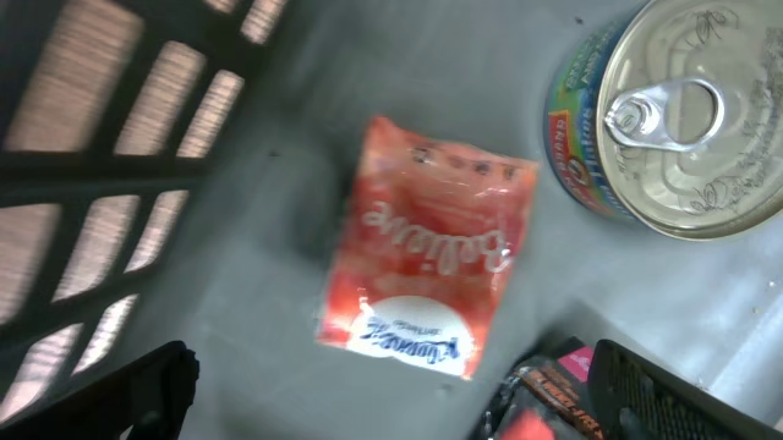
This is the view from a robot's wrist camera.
Edge to edge, the orange-and-white packet at (436, 226) spans 49 millimeters.
The estimated depth of the orange-and-white packet at (436, 226) from the camera is 110 millimeters.
The orange-and-white packet at (436, 226) and the can at (662, 121) are 73 millimeters apart.
